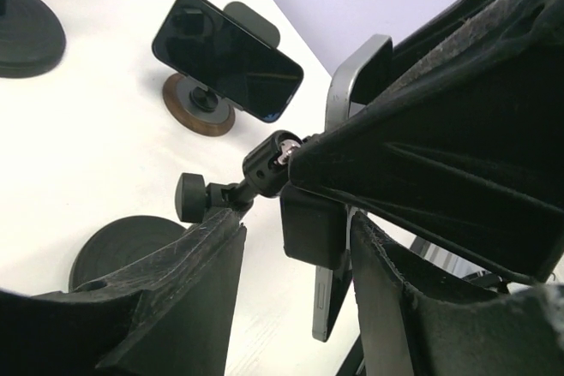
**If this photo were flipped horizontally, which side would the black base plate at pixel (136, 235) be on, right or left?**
right

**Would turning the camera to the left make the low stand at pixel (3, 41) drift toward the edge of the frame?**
no

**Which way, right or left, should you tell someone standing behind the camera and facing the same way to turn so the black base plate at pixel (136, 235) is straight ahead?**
left

